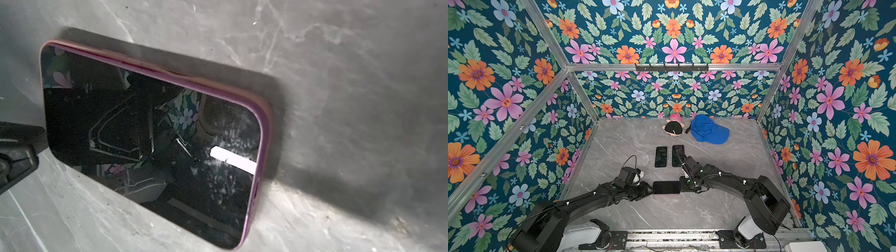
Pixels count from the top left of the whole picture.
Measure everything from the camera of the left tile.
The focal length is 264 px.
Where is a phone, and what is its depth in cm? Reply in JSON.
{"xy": [151, 144], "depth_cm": 13.5}
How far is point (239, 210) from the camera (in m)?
0.121
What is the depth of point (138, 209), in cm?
17.6
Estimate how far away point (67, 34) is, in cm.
16.5
